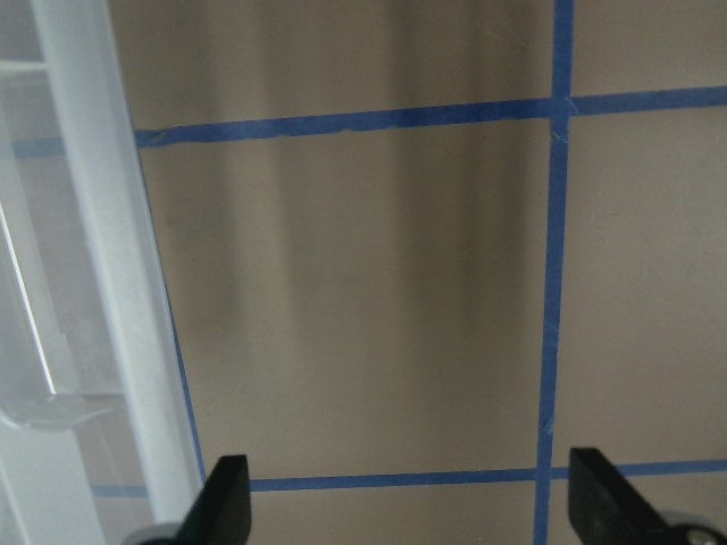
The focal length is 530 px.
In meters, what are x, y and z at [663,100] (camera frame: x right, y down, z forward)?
(0.158, -0.091, 0.279)

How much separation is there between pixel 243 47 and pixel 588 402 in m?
0.298

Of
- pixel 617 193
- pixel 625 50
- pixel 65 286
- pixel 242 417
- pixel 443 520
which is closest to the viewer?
pixel 625 50

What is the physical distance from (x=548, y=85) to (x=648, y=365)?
0.185 metres

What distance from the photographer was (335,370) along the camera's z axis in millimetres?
340

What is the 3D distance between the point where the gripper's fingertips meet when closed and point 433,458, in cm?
21.5

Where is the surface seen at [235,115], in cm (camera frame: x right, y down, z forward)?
(-7.1, -8.6, 28.7)

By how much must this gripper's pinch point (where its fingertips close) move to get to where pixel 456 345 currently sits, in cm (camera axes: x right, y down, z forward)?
(4.5, -1.2, 17.1)

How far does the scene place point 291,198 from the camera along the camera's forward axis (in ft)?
0.992

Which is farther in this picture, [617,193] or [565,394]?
[565,394]

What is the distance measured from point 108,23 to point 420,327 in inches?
9.48

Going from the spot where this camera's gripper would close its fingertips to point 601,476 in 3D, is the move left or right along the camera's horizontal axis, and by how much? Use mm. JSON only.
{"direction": "right", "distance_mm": 45}

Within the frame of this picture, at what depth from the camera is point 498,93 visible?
0.280 metres

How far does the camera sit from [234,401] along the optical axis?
0.350 metres

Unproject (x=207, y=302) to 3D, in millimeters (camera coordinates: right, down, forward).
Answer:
(-98, 19, 326)

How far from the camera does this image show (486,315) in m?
0.324

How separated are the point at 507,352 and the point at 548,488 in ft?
0.369

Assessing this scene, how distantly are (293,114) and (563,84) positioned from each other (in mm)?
144

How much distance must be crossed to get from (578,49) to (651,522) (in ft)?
0.781

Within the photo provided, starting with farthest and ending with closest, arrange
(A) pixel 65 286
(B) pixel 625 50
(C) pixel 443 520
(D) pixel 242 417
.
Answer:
(C) pixel 443 520
(D) pixel 242 417
(A) pixel 65 286
(B) pixel 625 50

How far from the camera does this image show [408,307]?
1.061 ft

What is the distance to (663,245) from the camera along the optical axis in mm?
306

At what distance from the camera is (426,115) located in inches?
11.21

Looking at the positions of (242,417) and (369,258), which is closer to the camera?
(369,258)

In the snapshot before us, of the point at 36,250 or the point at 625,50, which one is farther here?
the point at 36,250

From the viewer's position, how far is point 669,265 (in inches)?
12.18

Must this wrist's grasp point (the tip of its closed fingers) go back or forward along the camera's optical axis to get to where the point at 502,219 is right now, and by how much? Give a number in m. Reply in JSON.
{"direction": "forward", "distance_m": 0.143}
